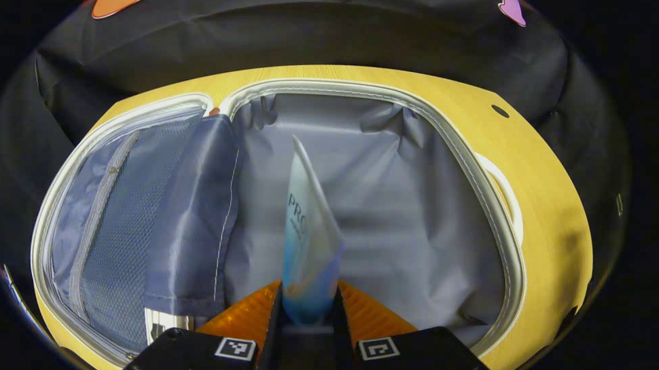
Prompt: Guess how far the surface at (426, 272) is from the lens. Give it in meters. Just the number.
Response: 0.150

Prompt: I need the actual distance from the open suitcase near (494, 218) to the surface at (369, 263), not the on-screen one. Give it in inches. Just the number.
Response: 4.0

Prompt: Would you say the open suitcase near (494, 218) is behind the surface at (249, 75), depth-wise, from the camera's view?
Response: No

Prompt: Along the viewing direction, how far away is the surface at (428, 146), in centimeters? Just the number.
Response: 19.9

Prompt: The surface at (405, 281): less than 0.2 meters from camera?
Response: Yes

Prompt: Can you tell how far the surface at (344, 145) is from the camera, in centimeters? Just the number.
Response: 22.6

